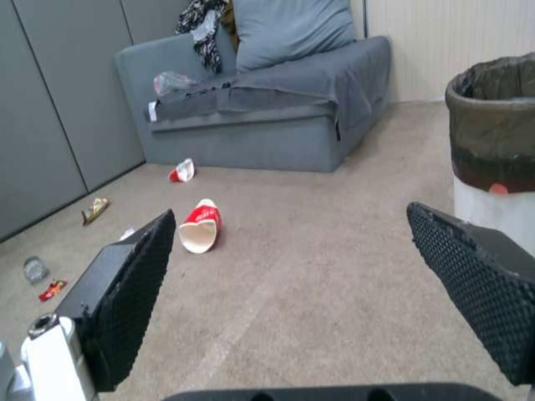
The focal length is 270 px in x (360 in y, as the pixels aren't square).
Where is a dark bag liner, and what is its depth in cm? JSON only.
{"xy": [485, 91], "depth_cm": 55.5}
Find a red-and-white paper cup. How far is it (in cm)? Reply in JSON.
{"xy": [199, 230], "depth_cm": 77.6}
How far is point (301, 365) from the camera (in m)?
0.450
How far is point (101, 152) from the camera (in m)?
1.691
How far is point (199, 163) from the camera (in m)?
1.529
